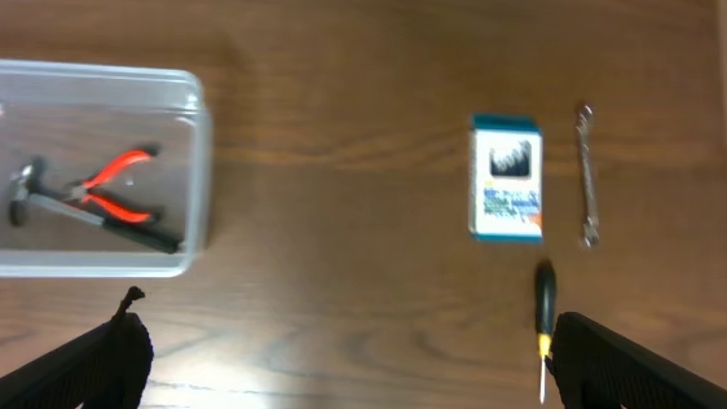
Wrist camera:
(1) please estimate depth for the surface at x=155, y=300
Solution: 17.6 inches
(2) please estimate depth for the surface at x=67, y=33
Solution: 17.7 inches
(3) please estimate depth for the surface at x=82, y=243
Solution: 17.3 inches
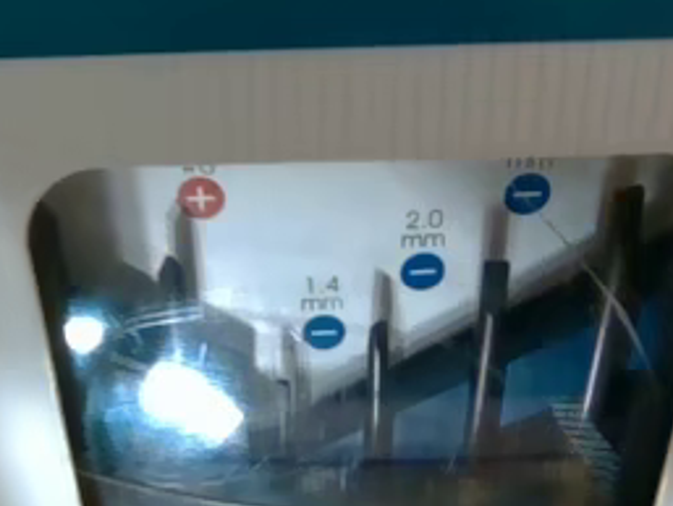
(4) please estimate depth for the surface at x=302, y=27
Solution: 2.0 inches
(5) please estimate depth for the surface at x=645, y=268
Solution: 2.8 inches
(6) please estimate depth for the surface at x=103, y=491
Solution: 2.9 inches
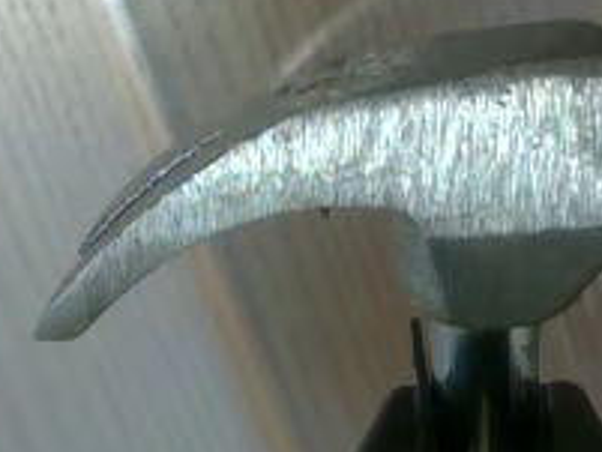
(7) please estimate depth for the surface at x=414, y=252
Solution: 3.0 inches
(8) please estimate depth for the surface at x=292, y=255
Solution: 7.0 inches
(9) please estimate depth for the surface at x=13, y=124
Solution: 7.2 inches
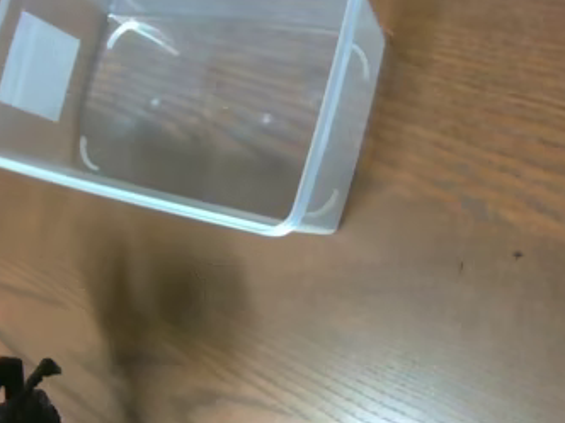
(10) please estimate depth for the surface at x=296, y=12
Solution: 17.5 inches
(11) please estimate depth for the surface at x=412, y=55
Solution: 16.5 inches
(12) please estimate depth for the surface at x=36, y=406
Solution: 3.6 inches
